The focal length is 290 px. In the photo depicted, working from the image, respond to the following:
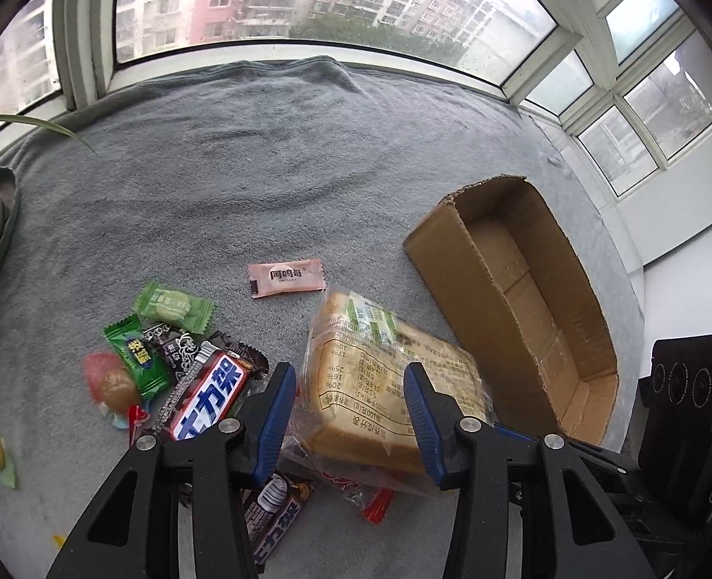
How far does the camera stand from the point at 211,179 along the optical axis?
19.0 centimetres

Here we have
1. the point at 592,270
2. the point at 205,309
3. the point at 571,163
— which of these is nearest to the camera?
the point at 205,309

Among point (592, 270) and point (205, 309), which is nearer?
point (205, 309)

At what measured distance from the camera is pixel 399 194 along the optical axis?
0.26 m

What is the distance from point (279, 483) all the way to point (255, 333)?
0.288ft

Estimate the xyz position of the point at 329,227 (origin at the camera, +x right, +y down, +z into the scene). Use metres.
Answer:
(-0.020, -0.047, 0.213)

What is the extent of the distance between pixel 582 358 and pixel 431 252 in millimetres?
256

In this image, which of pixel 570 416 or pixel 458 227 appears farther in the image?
pixel 570 416

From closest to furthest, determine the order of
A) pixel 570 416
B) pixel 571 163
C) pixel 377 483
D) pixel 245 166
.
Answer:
pixel 377 483
pixel 245 166
pixel 570 416
pixel 571 163

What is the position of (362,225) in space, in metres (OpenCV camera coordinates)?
(0.005, -0.051, 0.226)

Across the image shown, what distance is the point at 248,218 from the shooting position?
7.51 inches

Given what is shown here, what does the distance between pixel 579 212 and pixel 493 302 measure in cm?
56.4

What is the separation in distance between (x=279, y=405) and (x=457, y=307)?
0.15 meters

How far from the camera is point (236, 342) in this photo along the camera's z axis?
158 millimetres

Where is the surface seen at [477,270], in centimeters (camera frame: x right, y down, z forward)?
(7.7, -1.2, 17.2)

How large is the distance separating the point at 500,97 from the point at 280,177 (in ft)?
2.28

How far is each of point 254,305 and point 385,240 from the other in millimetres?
115

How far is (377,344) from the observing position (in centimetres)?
13.2

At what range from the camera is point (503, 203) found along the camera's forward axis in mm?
290

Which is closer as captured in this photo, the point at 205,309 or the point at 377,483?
the point at 377,483

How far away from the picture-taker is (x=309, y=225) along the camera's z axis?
0.20 meters

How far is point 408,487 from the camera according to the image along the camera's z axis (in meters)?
0.12

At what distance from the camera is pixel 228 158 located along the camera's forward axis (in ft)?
0.66
